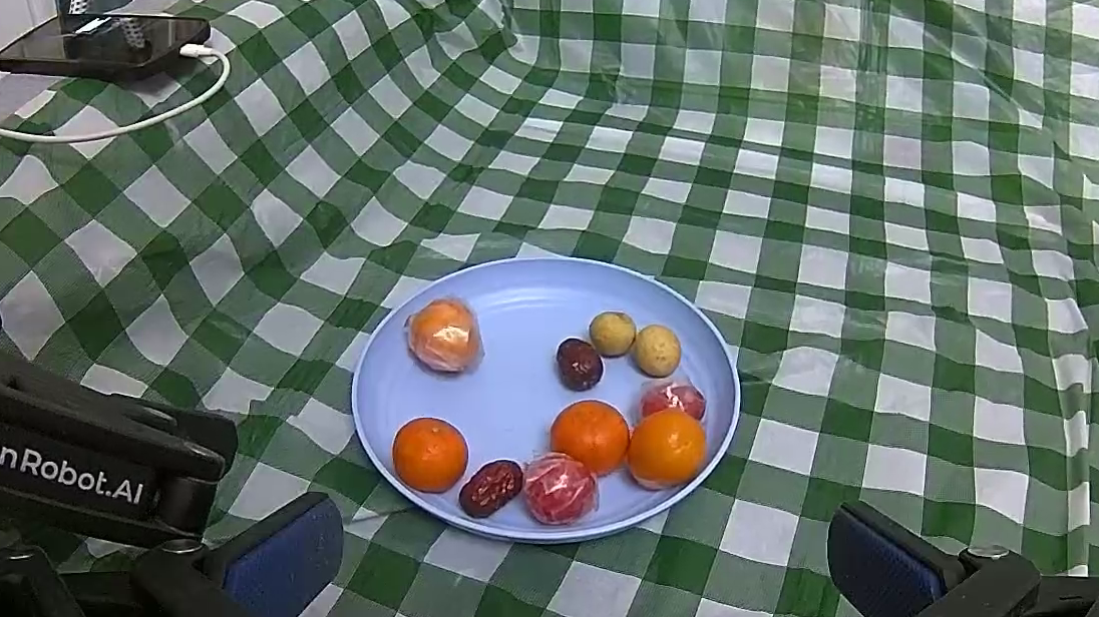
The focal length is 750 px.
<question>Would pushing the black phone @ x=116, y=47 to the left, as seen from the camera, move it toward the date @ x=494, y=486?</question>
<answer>no</answer>
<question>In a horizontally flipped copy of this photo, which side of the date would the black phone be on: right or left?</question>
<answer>right</answer>
